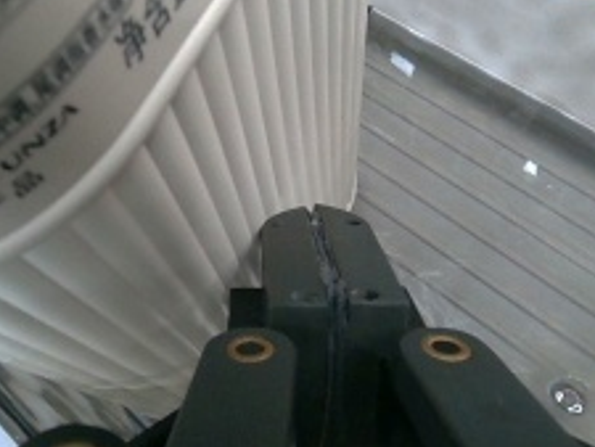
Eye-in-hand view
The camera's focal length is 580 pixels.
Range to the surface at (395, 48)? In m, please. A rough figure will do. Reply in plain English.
The surface at (395, 48) lies at roughly 0.20 m from the camera.
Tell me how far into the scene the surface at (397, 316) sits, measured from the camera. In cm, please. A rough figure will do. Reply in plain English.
Relative to the camera, the surface at (397, 316) sits at a depth of 8 cm.
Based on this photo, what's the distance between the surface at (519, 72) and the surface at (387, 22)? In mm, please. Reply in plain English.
The real-world distance between the surface at (519, 72) and the surface at (387, 22) is approximately 48 mm.
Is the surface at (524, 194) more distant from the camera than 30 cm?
nope
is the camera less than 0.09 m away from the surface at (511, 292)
nope
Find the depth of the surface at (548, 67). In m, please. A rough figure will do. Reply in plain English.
Along the camera's viewing axis, the surface at (548, 67) is 0.17 m out.
